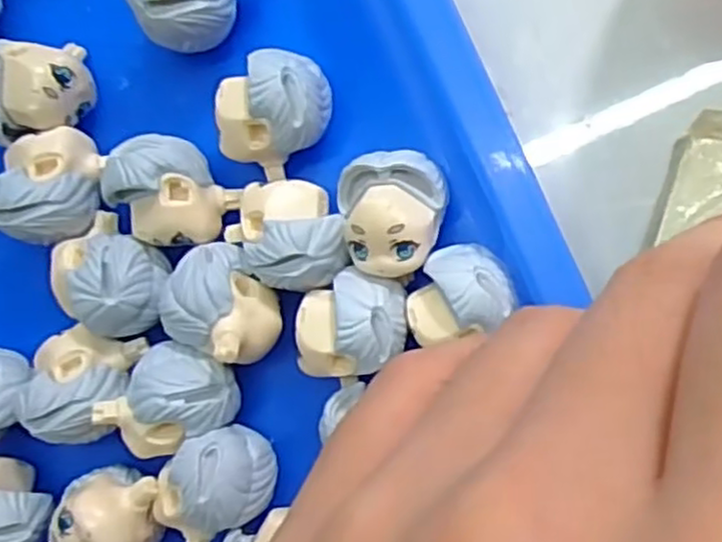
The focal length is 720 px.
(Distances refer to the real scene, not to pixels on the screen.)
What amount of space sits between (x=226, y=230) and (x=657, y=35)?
0.114 meters

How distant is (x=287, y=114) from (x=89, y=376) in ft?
0.244

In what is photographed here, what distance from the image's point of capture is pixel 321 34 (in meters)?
0.182

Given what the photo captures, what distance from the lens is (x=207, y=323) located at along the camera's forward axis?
16.5 centimetres

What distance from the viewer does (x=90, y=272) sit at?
170mm

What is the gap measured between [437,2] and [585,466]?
0.115 meters

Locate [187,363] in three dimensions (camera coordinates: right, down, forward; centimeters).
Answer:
(-3.7, 2.0, 16.9)

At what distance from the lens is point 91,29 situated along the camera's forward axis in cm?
19.6

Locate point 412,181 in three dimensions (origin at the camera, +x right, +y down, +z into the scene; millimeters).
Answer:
(12, -20, 158)

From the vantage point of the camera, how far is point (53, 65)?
0.593 ft

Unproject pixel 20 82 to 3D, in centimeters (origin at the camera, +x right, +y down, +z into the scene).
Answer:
(-7.5, -4.3, 17.9)

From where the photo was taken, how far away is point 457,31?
0.491 ft

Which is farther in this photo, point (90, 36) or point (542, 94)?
point (90, 36)

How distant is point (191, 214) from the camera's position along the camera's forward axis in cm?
17.1

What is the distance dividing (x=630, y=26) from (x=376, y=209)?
78 millimetres

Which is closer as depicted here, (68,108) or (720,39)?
(720,39)

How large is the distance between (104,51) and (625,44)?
13.2cm

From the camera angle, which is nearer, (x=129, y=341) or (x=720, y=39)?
(x=720, y=39)

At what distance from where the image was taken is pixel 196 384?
0.166 metres

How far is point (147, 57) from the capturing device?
194mm
